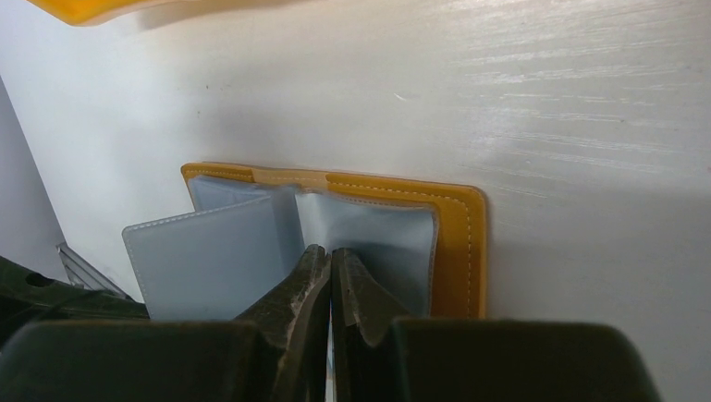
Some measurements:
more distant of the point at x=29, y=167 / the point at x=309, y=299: the point at x=29, y=167
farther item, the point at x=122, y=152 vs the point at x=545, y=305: the point at x=122, y=152
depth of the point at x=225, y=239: 159 mm
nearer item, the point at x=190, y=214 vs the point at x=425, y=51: the point at x=425, y=51
